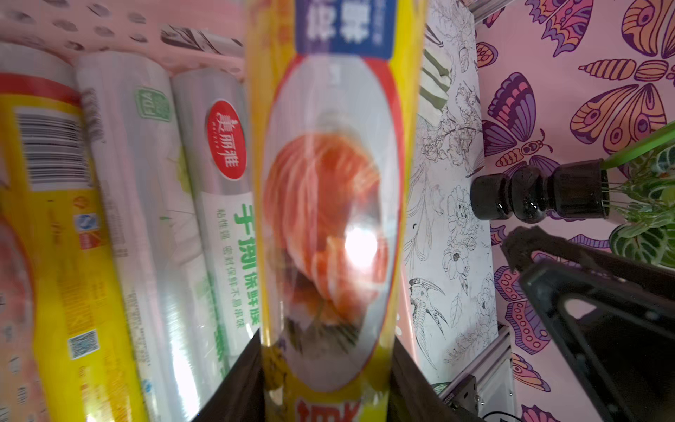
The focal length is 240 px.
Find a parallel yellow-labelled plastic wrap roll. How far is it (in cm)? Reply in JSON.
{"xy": [334, 56], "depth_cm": 4.7}
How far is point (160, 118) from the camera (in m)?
0.146
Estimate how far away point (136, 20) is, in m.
0.126
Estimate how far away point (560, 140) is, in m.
0.483
